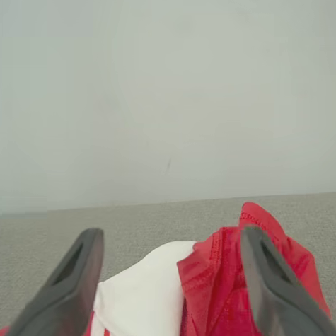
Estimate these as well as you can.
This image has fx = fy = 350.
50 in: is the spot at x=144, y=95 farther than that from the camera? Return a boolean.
false
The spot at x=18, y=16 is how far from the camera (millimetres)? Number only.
583
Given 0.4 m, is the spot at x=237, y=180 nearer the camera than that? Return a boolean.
false
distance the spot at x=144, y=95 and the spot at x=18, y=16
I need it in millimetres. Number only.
224
